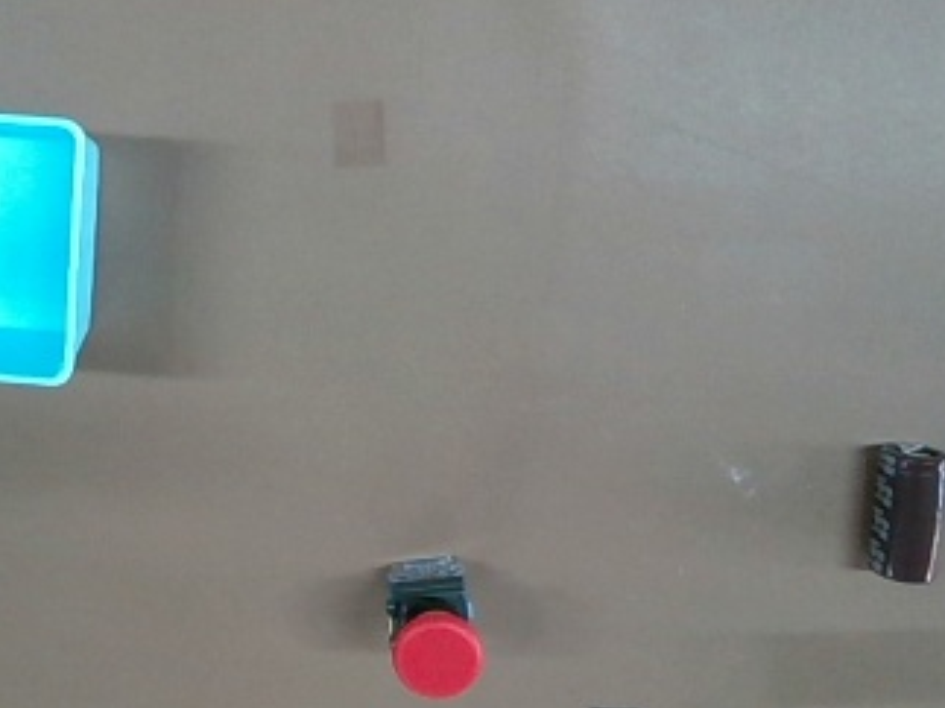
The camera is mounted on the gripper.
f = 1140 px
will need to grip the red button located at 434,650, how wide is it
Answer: 3.9 centimeters
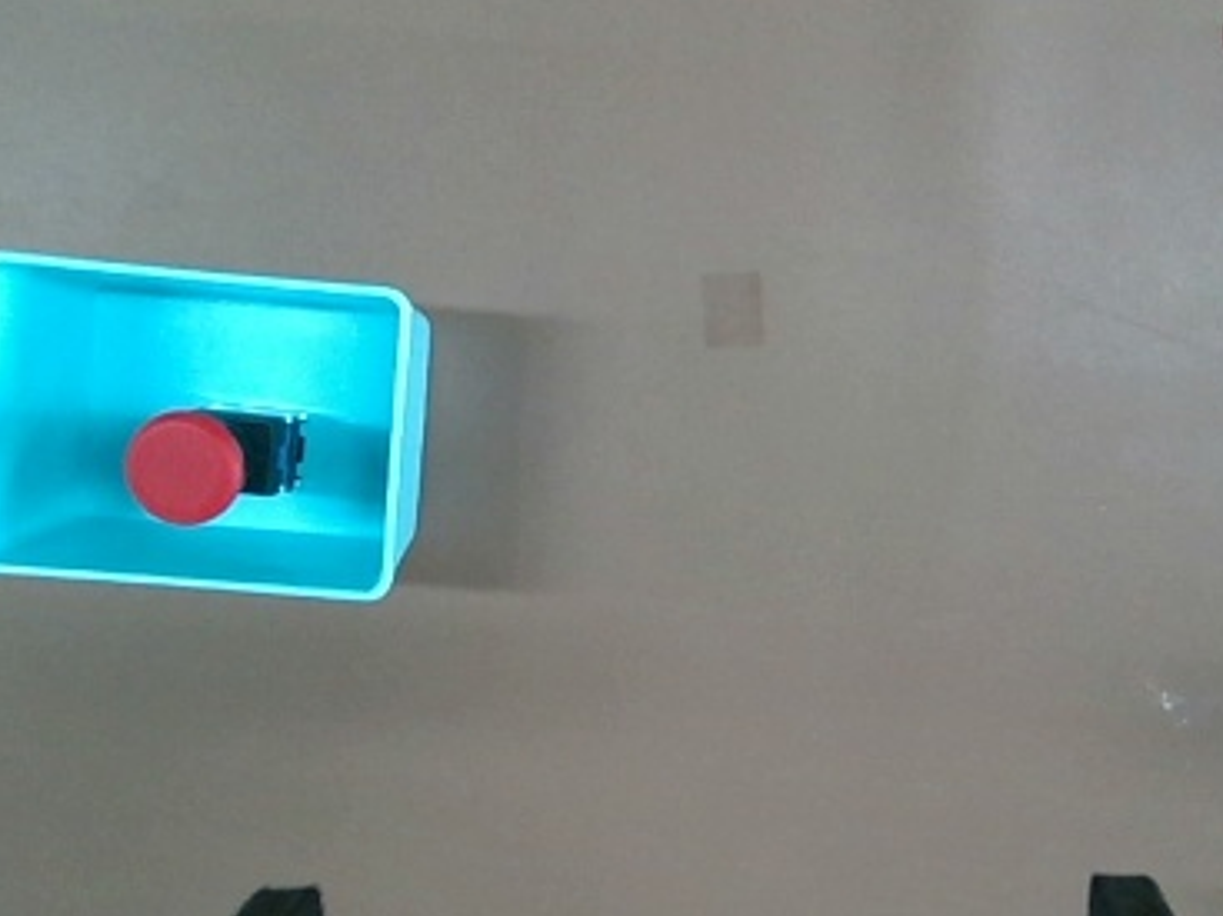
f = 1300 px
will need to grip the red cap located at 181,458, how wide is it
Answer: 3.8 centimeters
